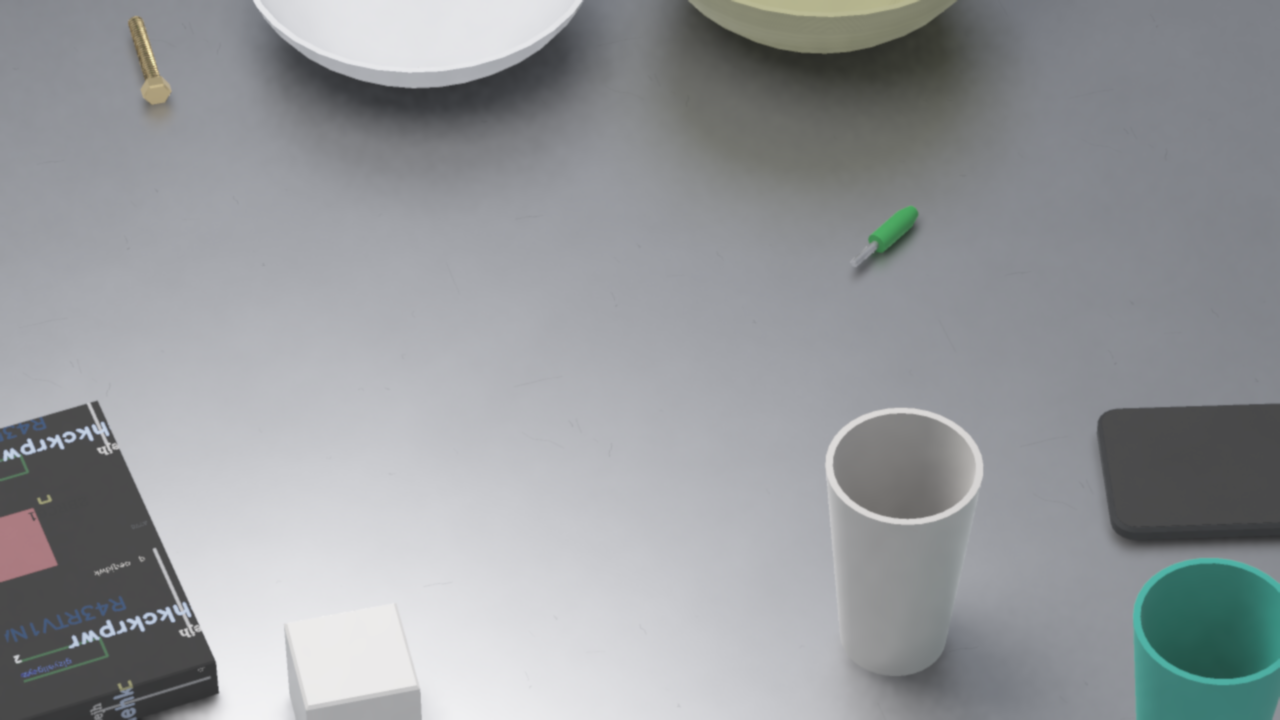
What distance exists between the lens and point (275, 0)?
233.3cm

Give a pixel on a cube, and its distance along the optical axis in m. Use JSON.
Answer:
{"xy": [352, 667], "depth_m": 2.002}

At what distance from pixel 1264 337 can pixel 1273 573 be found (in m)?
0.15

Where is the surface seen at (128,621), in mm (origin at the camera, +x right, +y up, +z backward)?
(-223, -114, -2054)

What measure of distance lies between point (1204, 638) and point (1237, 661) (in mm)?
17

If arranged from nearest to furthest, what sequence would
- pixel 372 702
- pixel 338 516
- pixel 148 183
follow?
pixel 372 702, pixel 338 516, pixel 148 183

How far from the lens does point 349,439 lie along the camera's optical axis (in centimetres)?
216.0

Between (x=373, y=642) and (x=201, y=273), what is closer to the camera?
(x=373, y=642)

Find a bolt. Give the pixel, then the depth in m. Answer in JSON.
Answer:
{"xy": [148, 64], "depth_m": 2.318}

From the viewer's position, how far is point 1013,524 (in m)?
2.13

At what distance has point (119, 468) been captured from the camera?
6.942ft

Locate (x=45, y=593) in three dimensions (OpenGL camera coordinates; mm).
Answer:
(-260, -102, -2065)

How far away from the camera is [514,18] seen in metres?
2.35

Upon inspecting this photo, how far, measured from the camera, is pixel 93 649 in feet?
6.70

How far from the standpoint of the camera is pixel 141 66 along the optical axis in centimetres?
232.2

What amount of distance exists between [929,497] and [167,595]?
0.34 meters

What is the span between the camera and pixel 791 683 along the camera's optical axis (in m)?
2.06

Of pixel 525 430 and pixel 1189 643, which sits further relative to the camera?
pixel 525 430

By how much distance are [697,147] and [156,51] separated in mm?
276
